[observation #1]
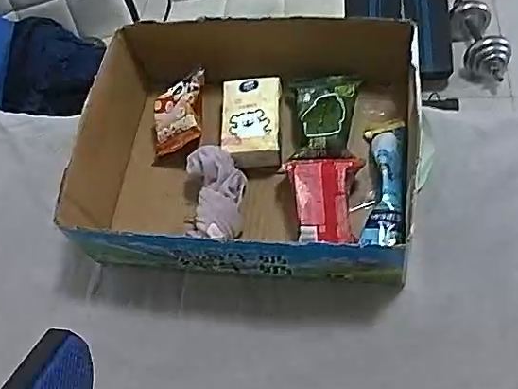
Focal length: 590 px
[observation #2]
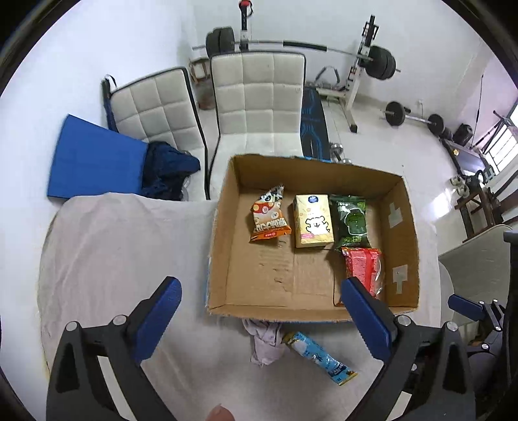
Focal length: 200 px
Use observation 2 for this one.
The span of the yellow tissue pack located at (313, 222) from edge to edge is 2.6 inches.
